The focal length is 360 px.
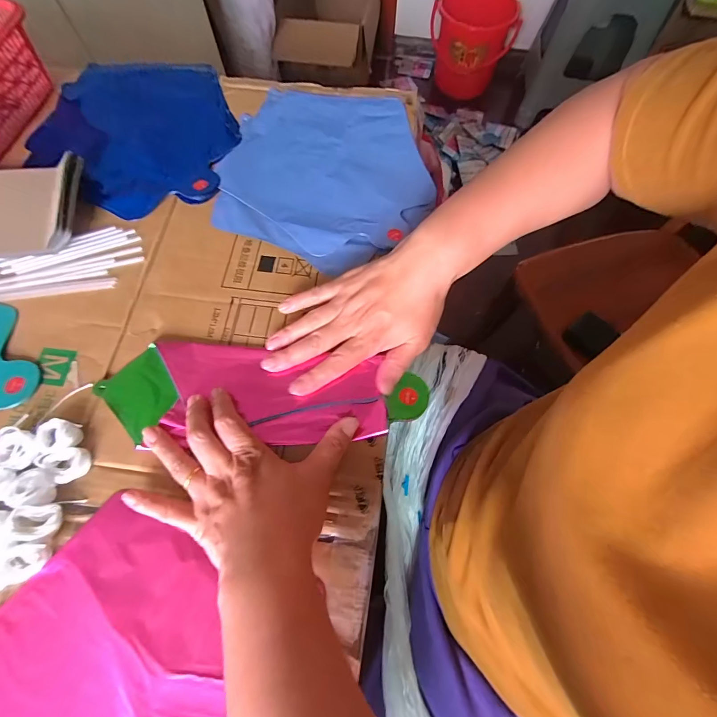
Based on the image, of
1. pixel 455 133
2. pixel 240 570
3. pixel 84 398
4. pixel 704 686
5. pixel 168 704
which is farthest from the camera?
pixel 455 133

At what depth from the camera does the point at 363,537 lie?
0.274 metres

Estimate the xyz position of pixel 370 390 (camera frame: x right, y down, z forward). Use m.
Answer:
(0.010, 0.028, 0.310)

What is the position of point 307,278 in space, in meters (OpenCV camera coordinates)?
(-0.050, -0.079, 0.353)

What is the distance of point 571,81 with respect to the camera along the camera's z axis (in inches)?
60.63

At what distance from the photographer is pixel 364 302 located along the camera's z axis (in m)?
0.303

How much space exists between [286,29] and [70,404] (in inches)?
62.37

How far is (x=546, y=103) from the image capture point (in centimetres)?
161.0

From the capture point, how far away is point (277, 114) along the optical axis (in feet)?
1.429

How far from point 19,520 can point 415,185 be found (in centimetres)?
45.7

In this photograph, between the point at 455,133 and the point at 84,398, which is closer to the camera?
the point at 84,398

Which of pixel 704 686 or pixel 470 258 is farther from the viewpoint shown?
pixel 470 258

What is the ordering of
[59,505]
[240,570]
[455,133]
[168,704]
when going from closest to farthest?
[240,570]
[168,704]
[59,505]
[455,133]

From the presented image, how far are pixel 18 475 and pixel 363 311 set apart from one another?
0.976 ft

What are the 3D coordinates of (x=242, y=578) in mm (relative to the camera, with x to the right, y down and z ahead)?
(-64, 122, 198)

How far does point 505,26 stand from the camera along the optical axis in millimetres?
1431

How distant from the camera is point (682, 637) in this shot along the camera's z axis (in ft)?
0.446

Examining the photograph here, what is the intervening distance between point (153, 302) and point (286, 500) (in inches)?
9.06

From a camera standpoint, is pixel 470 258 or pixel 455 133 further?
pixel 455 133

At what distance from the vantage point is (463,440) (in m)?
0.447

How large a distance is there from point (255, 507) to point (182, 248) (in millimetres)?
268

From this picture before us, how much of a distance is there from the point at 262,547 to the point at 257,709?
0.069 metres

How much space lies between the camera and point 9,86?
1.324 ft
